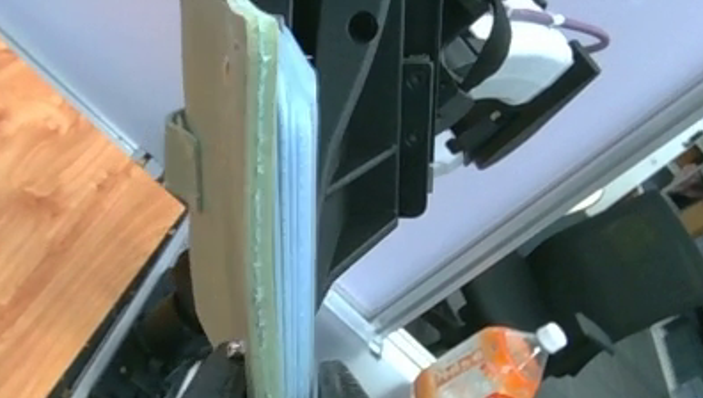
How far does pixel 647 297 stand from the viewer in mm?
2513

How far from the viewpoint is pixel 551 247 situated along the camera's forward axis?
2887 millimetres

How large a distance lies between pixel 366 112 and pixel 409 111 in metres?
0.016

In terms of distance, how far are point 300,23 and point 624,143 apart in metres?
0.712

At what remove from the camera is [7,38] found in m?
0.885

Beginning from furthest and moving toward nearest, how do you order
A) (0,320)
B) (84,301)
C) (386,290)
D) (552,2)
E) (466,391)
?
(386,290) > (466,391) > (552,2) > (84,301) > (0,320)

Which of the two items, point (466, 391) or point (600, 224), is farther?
point (600, 224)

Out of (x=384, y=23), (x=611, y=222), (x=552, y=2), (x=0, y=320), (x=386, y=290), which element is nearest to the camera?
(x=384, y=23)

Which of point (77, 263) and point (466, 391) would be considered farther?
point (466, 391)

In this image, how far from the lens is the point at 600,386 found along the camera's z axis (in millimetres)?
4024

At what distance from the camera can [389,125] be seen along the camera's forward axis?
0.760ft

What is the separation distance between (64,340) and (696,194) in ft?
19.849

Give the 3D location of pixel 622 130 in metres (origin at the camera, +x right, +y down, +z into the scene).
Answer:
(0.291, -0.072, 0.862)

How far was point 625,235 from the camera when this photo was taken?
2.760 metres

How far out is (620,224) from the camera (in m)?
2.803

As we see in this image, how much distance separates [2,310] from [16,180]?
15.2cm

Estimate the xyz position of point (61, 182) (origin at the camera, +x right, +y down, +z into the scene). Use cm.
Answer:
(-29.1, -1.7, 74.9)

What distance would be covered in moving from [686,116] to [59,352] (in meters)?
0.668

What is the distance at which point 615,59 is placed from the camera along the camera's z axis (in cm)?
83.2

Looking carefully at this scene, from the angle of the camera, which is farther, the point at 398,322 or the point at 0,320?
the point at 398,322

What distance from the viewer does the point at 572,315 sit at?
256.2 centimetres

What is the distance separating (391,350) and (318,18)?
0.845 metres

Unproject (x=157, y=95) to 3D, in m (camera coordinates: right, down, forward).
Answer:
(-0.235, -0.124, 0.918)
